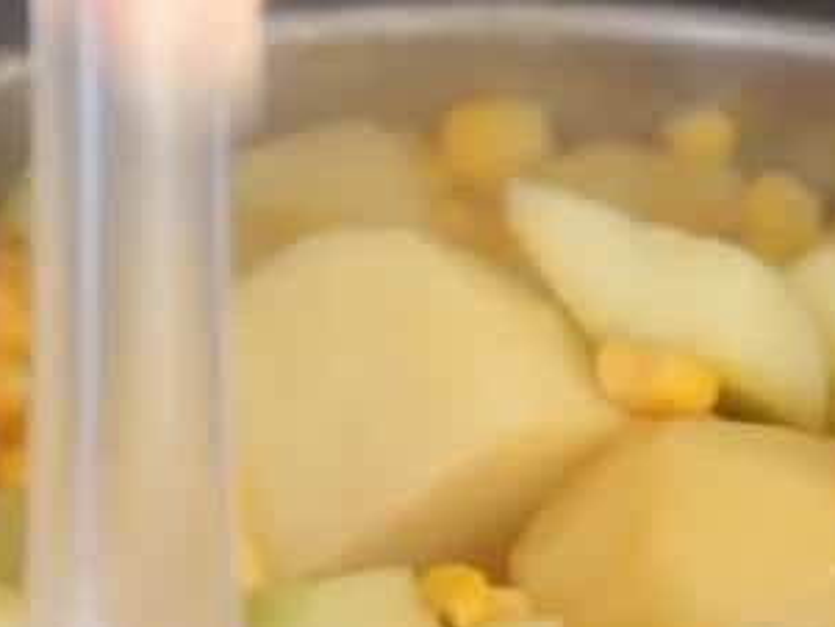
[request] Camera-to-yellow corn seen at (x=656, y=381) range?
(1) 11.1 inches
(2) 20.5 inches
[reply] 2
[request] Camera-to-potato chunk seen at (x=708, y=567) range?
(1) 11.1 inches
(2) 35.8 inches
(3) 19.9 inches
(4) 6.2 inches
[reply] 3
[request] Camera-to-point at (x=134, y=503) range?
(1) 17.7 inches
(2) 37.3 inches
[reply] 1
[request] Camera-to-point at (x=181, y=464) range?
(1) 10.1 inches
(2) 17.6 inches
(3) 54.1 inches
(4) 30.9 inches
[reply] 2
[request] Camera-to-point at (x=620, y=398) range?
(1) 13.7 inches
(2) 20.6 inches
[reply] 2
[request] Camera-to-point at (x=98, y=289) range?
(1) 5.3 inches
(2) 17.4 inches
(3) 9.6 inches
[reply] 2
[request] Say how far the yellow corn seen at (x=656, y=381) is from the potato chunk seen at (x=708, y=567).
[reply] 1.0 inches
